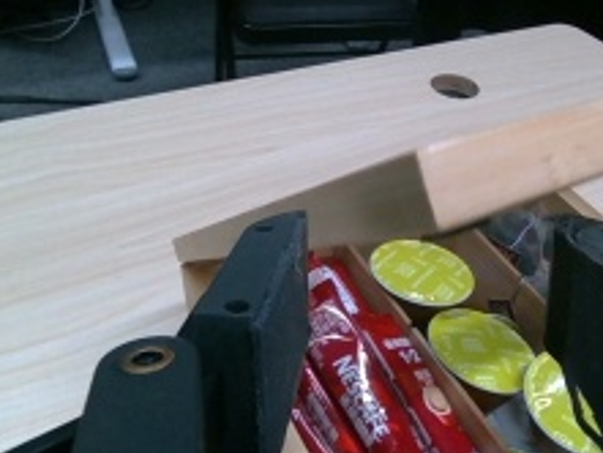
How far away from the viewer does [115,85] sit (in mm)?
1784

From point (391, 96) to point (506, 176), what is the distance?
0.465 meters

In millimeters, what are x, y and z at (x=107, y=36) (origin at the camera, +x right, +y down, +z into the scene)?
(-591, -587, 1931)

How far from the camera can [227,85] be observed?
563 mm

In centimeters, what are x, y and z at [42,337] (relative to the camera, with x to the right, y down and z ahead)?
(-14.2, 6.1, 34.8)

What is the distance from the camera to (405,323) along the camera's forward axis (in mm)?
265

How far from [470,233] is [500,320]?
0.054 metres

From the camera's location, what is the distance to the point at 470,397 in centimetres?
24.5

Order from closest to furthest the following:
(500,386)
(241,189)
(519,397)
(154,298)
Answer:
1. (500,386)
2. (519,397)
3. (154,298)
4. (241,189)

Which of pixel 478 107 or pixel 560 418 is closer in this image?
pixel 560 418

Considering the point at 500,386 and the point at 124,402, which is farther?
the point at 500,386

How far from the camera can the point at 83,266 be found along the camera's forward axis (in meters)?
0.388

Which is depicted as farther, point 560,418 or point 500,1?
point 500,1

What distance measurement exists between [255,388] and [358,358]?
17.5 cm

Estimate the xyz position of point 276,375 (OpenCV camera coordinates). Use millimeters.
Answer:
(-3, 20, 80)

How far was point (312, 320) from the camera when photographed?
10.32 inches

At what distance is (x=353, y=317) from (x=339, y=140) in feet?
0.889

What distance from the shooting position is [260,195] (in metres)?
0.449

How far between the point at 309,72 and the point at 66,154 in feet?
0.789

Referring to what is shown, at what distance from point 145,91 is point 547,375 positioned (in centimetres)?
169.9

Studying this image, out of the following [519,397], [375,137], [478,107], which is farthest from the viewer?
[478,107]

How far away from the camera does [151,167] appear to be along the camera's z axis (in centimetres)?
46.6

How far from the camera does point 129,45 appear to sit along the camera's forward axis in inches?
77.33
